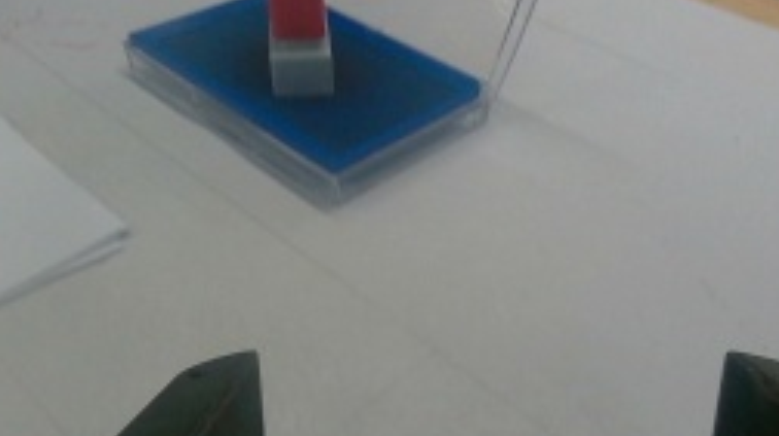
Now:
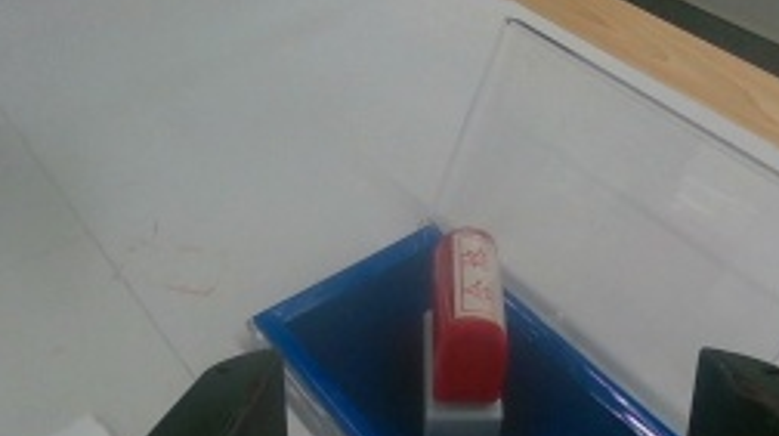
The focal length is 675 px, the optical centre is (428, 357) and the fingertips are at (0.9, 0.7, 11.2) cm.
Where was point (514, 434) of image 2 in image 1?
[346, 84]
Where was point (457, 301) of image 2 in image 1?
out of view
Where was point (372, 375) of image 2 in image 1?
[233, 64]
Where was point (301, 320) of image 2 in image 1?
[173, 38]
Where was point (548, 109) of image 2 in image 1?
out of view
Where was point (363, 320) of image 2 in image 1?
[224, 36]
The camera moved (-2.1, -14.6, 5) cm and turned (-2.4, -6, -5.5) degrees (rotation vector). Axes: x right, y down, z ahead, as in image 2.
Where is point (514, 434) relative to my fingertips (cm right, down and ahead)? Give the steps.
Same point in image 1: (346, 84)
Lens distortion: small
Without the rotation = (346, 84) rotated by (2.4, 6, 5.5) degrees = (444, 49)
Parallax in y = 49 − 434 = -385 px
Pixels from centre = 49 − 357 = -308 px
Depth = (focal length × move down − pixels from centre × move ahead) ÷ parallax = (675 × (-14.6) − (-308) × 5) ÷ (-385) = (-9855 − (-1540)) ÷ (-385) = -8315 ÷ (-385) = 21.6 cm
Right of the camera = (x − centre x) × depth ÷ focal length = (514 − 428) × 21.6 ÷ 675 = 2.8 cm
Down from the camera = (y − centre y) × depth ÷ focal length = (434 − 357) × 21.6 ÷ 675 = 2.5 cm
From the fingertips = (right, down, depth) − fingertips = (2.8, 2.5, 21.6) − (0.9, 0.7, 11.2) = (1.9, 1.8, 10.4) cm
If I closed now, would that point be between the fingertips? no
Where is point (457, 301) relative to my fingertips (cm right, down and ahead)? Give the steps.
Same point in image 1: out of view, so can't triangulate
Depth ≈ 18.2 cm
Right of the camera = (x − centre x) × depth ÷ focal length = (457 − 428) × 18.2 ÷ 675 = 0.8 cm
Down from the camera = (y − centre y) × depth ÷ focal length = (301 − 357) × 18.2 ÷ 675 = -1.5 cm
From the fingertips = (right, down, depth) − fingertips = (0.8, -1.5, 18.2) − (0.9, 0.7, 11.2) = (-0.1, -2.2, 7.0) cm
If I closed now, would that point be between the fingertips? no
